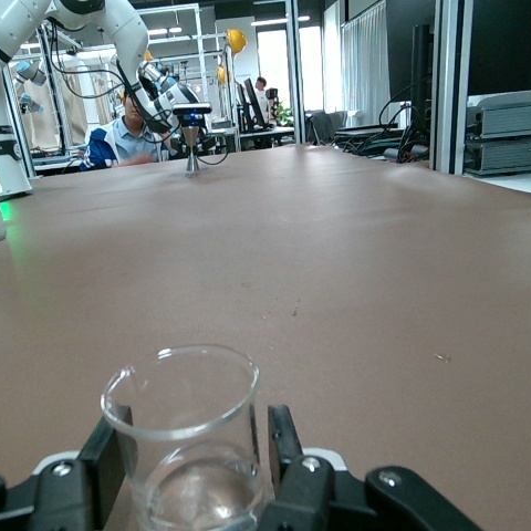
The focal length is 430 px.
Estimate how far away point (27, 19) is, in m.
1.083
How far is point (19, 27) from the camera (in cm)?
107.6
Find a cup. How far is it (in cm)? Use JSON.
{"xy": [185, 431], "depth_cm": 11.9}
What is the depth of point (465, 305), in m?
0.292
